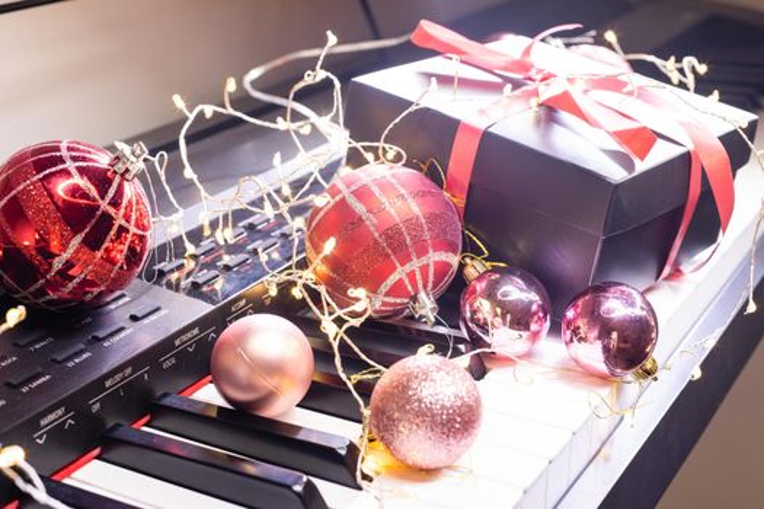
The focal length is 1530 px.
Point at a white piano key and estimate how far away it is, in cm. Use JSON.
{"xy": [293, 416], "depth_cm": 59.8}
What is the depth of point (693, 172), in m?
0.68
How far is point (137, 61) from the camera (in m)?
0.81
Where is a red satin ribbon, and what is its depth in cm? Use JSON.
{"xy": [593, 111], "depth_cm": 66.4}
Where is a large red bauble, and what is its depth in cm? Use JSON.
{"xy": [384, 237], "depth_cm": 61.2}
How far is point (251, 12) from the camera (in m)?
0.89
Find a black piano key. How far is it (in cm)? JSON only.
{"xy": [259, 438], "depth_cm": 57.6}
